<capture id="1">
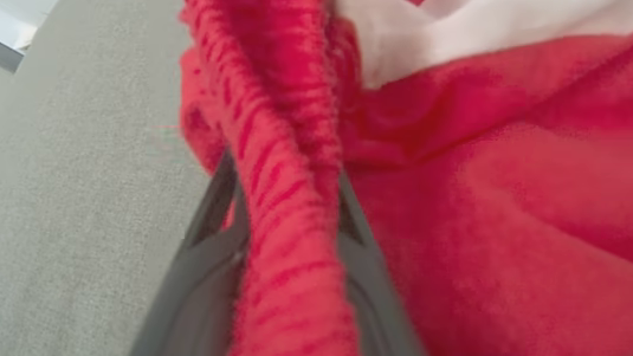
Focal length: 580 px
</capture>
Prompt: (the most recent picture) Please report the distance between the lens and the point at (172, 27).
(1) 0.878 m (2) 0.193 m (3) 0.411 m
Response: 3

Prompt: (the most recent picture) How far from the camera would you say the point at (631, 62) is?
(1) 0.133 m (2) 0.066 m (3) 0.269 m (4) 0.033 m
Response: 1

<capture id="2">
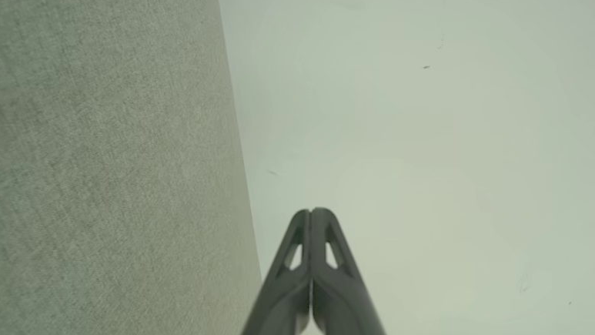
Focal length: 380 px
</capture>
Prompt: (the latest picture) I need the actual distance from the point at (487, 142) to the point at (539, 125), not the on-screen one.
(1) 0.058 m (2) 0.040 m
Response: 1

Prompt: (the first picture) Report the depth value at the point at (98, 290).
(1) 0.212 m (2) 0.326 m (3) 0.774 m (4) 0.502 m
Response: 2

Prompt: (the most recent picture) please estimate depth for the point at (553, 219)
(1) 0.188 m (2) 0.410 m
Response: 2

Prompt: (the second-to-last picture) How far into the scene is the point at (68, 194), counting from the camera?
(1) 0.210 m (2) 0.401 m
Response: 2

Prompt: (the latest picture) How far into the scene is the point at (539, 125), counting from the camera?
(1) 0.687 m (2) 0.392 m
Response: 2

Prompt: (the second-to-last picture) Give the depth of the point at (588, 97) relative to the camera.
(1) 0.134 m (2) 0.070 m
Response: 1

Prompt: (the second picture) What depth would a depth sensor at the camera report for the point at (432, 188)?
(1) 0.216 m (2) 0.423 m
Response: 2

